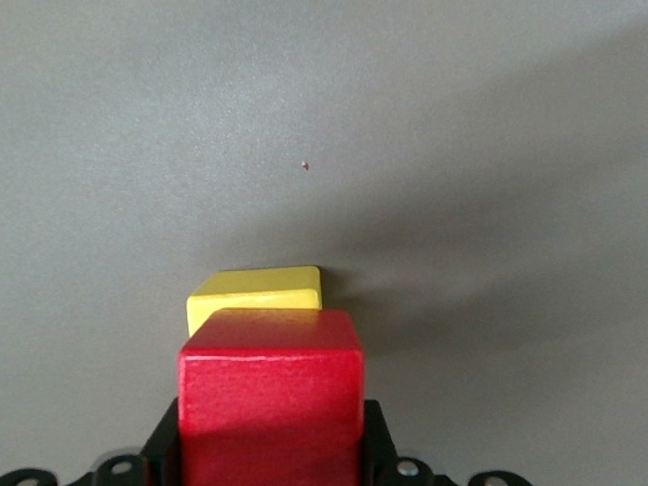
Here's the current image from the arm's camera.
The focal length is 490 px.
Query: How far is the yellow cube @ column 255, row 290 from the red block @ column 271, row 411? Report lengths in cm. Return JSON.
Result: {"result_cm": 6.4}
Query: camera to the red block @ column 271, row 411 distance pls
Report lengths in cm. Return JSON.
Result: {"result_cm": 13.2}
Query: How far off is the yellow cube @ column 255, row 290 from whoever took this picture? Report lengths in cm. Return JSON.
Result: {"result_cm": 18.8}
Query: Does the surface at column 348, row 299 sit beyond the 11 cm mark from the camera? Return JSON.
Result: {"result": true}
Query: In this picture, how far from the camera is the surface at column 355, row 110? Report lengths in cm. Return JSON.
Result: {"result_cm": 21.4}
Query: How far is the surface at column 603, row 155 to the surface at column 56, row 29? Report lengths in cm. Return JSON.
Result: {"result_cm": 24.9}
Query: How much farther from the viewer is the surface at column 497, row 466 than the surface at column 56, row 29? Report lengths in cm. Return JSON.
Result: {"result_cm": 3.5}
